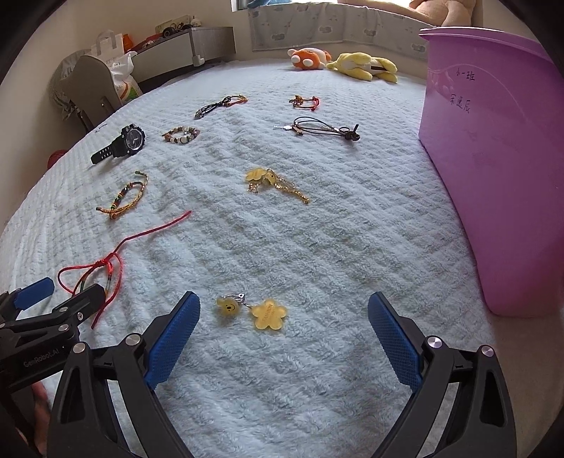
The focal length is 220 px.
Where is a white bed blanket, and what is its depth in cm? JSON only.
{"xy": [314, 388], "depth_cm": 9.4}
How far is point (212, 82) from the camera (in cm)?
55.4
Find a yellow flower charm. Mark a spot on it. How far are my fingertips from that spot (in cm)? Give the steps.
Where the fingertips would meet: pixel (285, 300), depth ~ 12.9 cm
Yellow flower charm: pixel (269, 314), depth ~ 12.2 cm
Ahead = object depth - fingertip depth = 12.2 - 12.9 = -0.7 cm
Right of the fingertips ~ -0.9 cm
Down from the fingertips ~ 0.6 cm
Total distance = sqrt(ahead**2 + right**2 + down**2) = sqrt((-0.7)**2 + (-0.9)**2 + 0.6**2) = 1.3 cm
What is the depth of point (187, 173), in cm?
21.1
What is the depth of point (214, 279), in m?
0.136
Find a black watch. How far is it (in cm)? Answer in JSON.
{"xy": [130, 142], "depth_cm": 26.4}
